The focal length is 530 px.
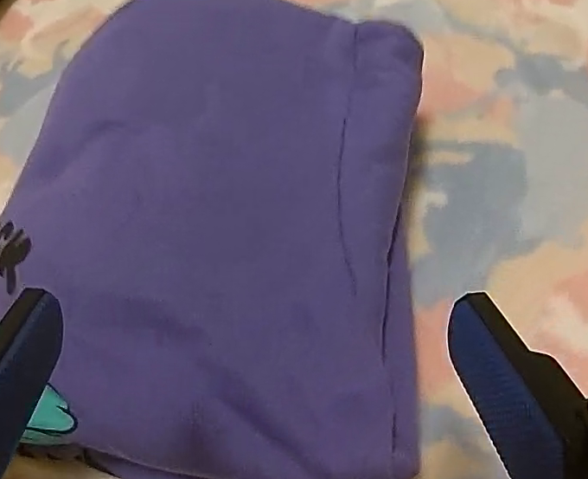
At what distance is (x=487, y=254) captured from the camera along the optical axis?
34.9 cm

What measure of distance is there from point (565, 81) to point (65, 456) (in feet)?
1.574

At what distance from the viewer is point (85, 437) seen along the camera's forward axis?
0.822 feet

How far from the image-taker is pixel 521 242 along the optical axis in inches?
13.69

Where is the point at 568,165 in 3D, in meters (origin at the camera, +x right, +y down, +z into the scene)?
(0.212, -0.049, 0.369)

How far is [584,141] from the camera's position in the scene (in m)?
0.376

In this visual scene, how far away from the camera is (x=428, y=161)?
391 mm

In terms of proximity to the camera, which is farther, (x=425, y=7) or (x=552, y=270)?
(x=425, y=7)

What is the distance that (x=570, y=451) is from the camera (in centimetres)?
7.8

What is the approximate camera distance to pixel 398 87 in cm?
33.2

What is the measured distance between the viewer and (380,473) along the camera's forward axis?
23.6 cm

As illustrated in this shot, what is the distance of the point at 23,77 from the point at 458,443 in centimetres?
49.5

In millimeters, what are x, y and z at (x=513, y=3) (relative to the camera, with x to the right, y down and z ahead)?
(230, -230, 473)

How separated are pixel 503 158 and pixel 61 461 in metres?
0.377

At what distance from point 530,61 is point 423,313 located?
0.850 feet

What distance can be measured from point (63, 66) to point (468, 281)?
16.40 inches

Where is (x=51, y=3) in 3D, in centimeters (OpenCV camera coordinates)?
(-28.2, -26.8, 52.9)

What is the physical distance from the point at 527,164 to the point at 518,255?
78mm

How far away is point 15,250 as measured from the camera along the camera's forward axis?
290 mm
